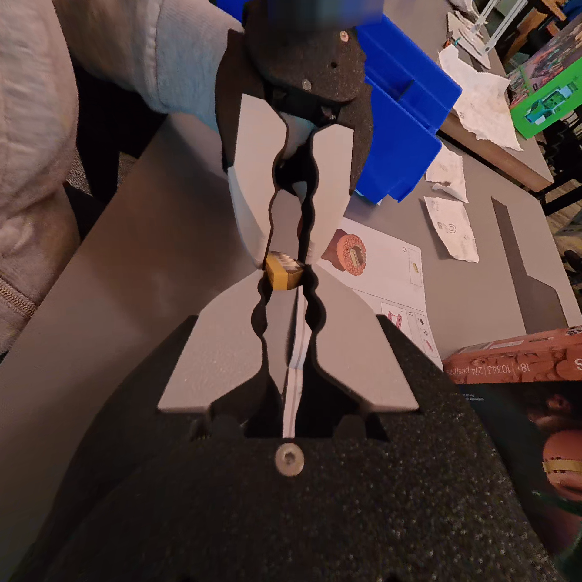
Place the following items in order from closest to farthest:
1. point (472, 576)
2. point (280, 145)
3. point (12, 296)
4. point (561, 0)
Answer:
point (472, 576)
point (280, 145)
point (12, 296)
point (561, 0)

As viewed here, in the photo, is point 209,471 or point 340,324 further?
point 340,324

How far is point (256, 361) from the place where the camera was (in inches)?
2.93

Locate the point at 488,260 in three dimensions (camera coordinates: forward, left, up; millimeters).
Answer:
(411, -333, 52)

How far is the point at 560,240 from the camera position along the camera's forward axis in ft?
7.673

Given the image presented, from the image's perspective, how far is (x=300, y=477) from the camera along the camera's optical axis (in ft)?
0.154

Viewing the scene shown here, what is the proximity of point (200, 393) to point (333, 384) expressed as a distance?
0.036 metres

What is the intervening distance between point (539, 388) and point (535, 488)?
72 millimetres

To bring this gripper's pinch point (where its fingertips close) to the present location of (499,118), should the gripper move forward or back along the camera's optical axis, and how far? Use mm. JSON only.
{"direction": "forward", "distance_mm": 401}

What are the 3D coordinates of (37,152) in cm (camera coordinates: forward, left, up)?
(14.4, 14.9, 8.1)

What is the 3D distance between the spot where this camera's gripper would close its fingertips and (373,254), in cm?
20.1

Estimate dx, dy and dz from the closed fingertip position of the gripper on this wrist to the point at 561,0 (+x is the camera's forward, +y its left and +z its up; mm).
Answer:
(2861, -3330, 3561)

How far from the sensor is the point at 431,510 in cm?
4.3

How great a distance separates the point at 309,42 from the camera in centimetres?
13.8

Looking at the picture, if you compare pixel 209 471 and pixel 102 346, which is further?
pixel 102 346

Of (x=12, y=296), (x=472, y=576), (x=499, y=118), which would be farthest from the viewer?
(x=499, y=118)

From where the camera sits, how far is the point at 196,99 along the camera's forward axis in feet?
0.645

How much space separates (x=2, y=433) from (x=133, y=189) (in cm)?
19.3

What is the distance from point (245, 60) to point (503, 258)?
505mm

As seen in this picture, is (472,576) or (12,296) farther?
(12,296)

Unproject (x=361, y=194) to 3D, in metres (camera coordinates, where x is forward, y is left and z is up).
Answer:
(0.342, -0.099, 0.135)

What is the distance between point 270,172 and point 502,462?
0.288 meters

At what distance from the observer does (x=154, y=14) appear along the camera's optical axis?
6.64 inches

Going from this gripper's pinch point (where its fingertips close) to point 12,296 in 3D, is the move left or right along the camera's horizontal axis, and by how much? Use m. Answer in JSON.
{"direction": "left", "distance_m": 0.189}

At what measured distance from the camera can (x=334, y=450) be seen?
5.1 cm

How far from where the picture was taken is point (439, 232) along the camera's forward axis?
370 mm

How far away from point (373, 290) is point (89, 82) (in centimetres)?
36.4
